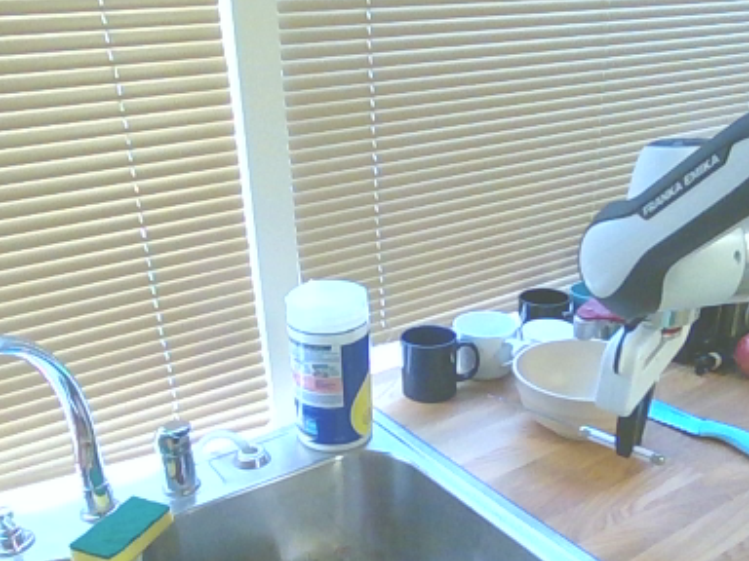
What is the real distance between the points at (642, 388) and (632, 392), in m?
0.04
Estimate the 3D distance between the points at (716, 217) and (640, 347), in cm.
22.5
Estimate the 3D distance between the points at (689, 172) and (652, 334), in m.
0.25
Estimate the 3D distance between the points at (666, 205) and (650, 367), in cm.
25.4
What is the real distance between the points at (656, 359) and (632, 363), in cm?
7.7
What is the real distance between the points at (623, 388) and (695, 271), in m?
0.16
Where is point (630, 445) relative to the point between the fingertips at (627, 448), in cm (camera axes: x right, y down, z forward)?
-0.3, -0.7, -1.9
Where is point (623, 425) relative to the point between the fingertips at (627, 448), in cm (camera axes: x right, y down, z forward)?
-1.4, -3.0, -2.8
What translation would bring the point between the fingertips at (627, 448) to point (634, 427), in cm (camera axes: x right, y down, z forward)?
-0.4, -2.8, -3.6
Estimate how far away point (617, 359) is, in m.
0.73
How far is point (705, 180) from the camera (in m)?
0.54
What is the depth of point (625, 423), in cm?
85.2
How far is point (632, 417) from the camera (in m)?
0.84
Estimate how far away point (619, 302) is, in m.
0.64
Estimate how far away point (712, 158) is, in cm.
53.2
